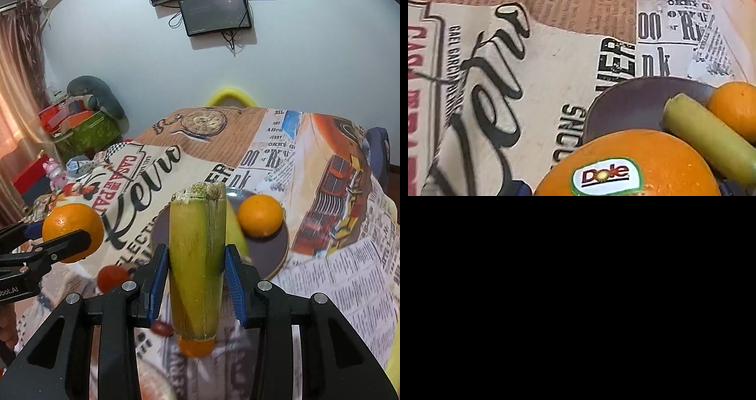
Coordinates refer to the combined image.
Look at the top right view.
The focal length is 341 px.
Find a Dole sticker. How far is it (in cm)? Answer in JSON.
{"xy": [607, 179], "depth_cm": 9.2}
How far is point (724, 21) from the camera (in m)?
0.465
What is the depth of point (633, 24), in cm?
44.4
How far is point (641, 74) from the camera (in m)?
0.378
